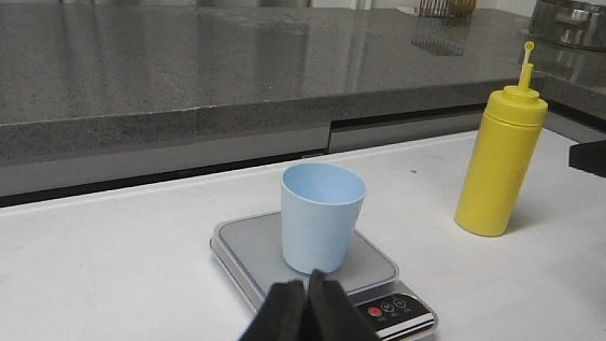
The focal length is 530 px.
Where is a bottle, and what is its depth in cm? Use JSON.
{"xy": [515, 113], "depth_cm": 55.6}
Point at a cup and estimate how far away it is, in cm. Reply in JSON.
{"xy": [323, 194], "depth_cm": 49.0}
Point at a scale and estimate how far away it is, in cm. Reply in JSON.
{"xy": [244, 244], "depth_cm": 50.2}
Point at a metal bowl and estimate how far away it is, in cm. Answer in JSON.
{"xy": [573, 24], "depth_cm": 126.1}
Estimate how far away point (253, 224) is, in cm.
53.4
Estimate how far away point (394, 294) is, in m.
0.49
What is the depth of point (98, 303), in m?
0.46
